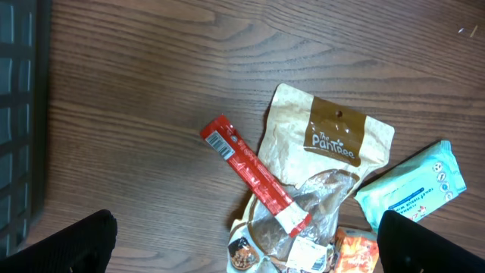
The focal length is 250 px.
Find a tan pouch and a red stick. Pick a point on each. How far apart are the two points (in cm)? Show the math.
Tan pouch: at (333, 148), depth ≈ 26.6 cm
Red stick: at (254, 178), depth ≈ 27.0 cm
Difference across the image ≈ 9.2 cm
Depth difference = 27.0 - 26.6 = 0.4 cm
Straight-line distance = √(difference across the image² + depth difference²) = √(9.2² + 0.4²) = 9.2 cm
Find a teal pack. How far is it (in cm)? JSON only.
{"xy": [416, 186], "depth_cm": 29.3}
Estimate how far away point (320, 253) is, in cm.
28.5
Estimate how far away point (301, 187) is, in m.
0.277
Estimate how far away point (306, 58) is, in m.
0.266
